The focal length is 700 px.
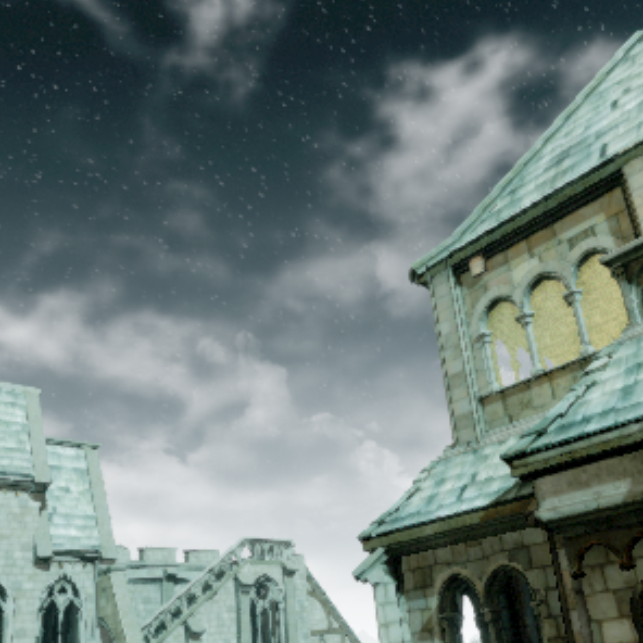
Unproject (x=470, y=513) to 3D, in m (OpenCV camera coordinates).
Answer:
(2.44, 3.20, 11.15)

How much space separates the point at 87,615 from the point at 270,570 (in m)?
11.2

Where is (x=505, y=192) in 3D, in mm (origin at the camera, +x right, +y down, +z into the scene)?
(4089, -2795, 15808)

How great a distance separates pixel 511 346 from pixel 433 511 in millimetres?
4947

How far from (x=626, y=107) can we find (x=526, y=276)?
14.2 ft

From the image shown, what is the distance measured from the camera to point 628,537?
7.34 m

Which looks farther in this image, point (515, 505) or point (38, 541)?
point (38, 541)

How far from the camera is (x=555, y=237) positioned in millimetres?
13023

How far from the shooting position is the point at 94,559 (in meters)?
32.0

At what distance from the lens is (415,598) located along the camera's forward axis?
1194cm

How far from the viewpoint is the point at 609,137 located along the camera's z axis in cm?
1379

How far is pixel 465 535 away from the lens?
446 inches

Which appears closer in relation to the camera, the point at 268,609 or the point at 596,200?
the point at 596,200

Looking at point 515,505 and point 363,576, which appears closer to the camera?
point 515,505

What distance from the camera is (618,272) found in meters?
9.27

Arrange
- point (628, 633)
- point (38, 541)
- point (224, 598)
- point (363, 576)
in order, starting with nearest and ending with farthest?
point (628, 633) → point (363, 576) → point (38, 541) → point (224, 598)

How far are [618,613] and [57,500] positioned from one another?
3090 cm

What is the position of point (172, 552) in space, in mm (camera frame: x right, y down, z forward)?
(-9277, 14555, 42147)

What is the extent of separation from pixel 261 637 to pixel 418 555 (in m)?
31.6

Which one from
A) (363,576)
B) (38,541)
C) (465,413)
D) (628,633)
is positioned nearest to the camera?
(628,633)

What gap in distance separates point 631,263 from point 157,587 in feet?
112

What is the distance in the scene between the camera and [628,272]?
9211mm

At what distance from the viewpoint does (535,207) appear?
43.7 feet
